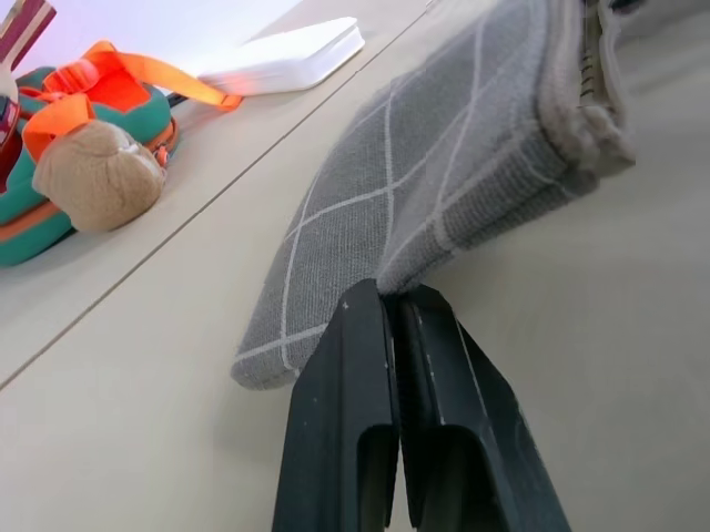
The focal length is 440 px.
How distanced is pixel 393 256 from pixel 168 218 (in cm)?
25.1

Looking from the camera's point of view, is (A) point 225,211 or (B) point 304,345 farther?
(A) point 225,211

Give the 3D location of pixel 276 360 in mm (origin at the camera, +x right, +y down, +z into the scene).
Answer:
(-20, 25, 115)

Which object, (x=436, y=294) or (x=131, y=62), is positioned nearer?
(x=436, y=294)

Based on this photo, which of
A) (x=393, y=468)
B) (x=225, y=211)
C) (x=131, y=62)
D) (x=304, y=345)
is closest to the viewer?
(x=393, y=468)

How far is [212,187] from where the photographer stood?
304 mm

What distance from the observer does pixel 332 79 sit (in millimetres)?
357

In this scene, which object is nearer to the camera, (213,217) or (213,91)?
(213,217)

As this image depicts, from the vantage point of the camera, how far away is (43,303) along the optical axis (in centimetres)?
27.6

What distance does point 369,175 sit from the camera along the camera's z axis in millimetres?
139

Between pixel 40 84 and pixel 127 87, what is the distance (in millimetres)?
90

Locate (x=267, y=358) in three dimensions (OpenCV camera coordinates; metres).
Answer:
(-0.023, 0.025, 0.118)

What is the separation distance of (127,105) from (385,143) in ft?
1.020

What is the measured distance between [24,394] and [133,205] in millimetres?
139

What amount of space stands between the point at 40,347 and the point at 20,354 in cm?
1.5

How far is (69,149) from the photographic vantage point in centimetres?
27.9

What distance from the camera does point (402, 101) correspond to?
0.148 metres

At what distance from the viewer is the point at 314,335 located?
0.363ft

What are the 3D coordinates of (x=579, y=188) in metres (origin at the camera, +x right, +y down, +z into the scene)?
(0.033, -0.011, 0.063)

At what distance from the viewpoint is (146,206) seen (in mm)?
314

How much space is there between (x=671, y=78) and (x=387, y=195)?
0.442ft

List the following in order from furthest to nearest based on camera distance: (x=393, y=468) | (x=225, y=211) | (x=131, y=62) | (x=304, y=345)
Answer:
(x=131, y=62) > (x=225, y=211) > (x=304, y=345) > (x=393, y=468)

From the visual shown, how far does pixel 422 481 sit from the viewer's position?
0.208 ft
